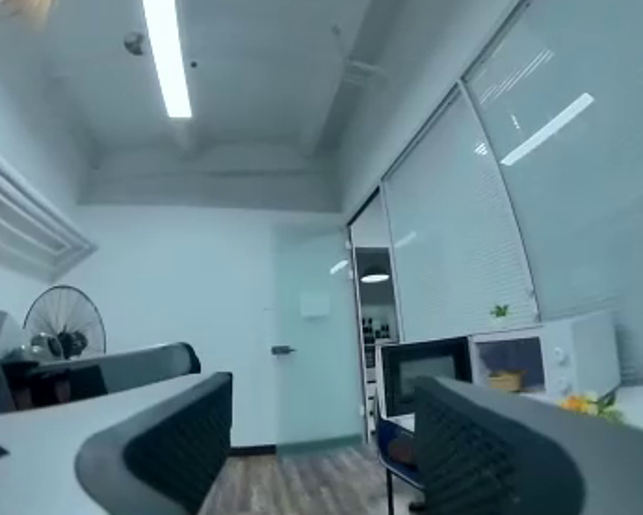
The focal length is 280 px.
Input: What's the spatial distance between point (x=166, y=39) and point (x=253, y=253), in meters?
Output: 2.030 meters
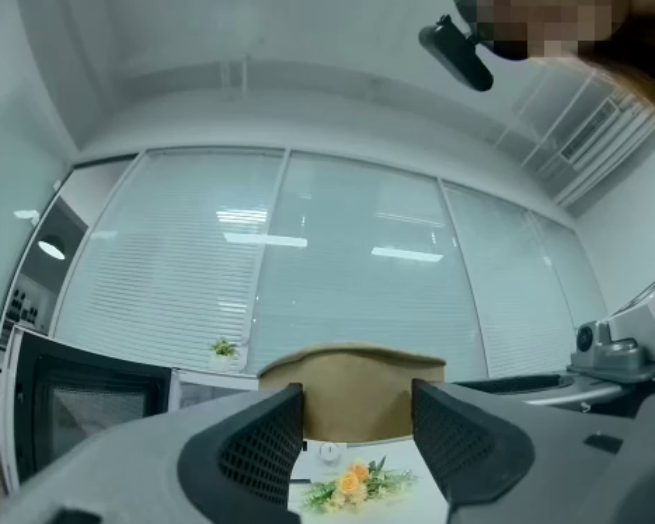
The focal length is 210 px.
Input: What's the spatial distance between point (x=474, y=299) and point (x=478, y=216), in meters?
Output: 0.691 meters
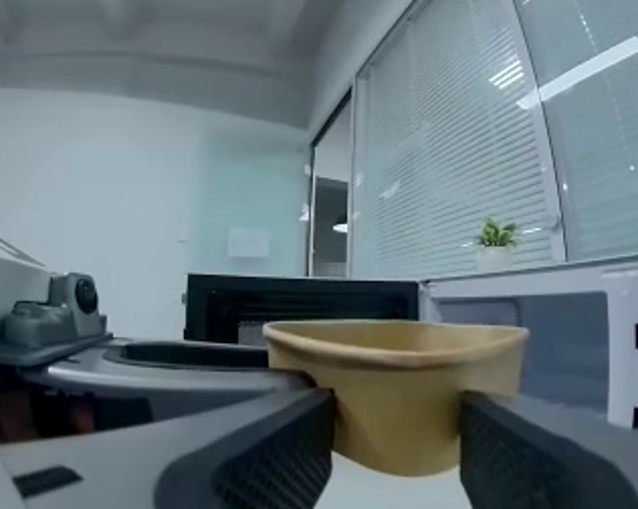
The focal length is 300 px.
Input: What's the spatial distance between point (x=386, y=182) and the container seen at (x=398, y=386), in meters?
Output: 1.232 meters
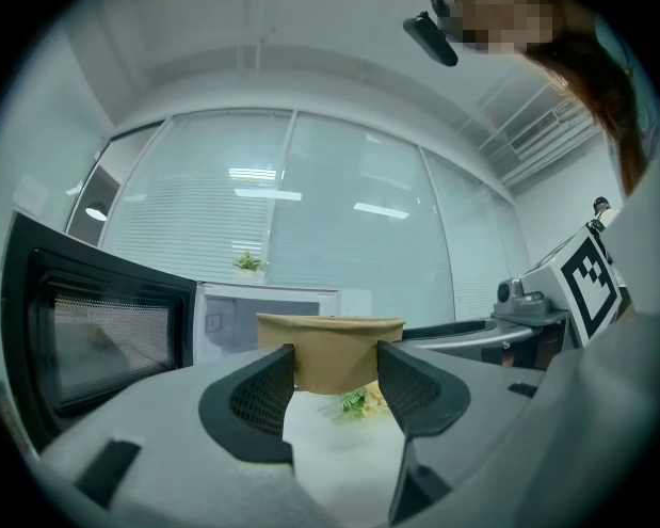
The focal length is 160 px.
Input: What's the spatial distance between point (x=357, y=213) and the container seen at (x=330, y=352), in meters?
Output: 0.803 meters
